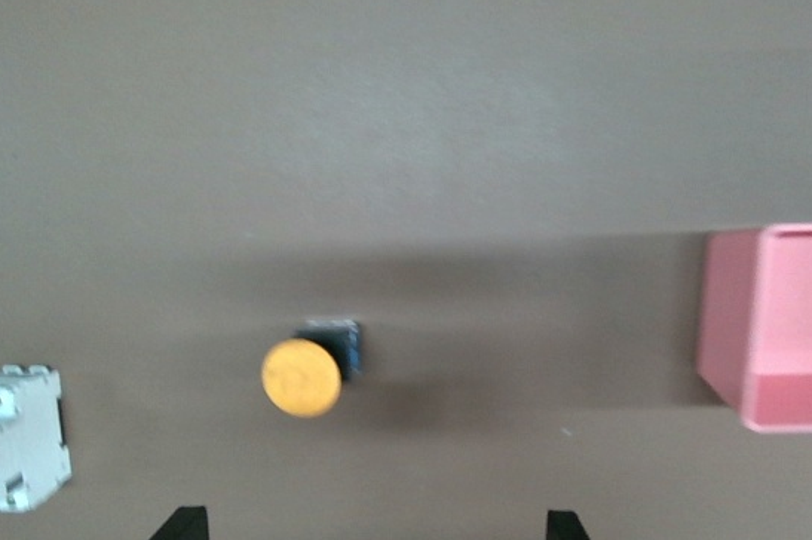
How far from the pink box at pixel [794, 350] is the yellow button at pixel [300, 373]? ~0.308 m
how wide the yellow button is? ~0.039 m
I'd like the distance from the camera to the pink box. ~0.363 m
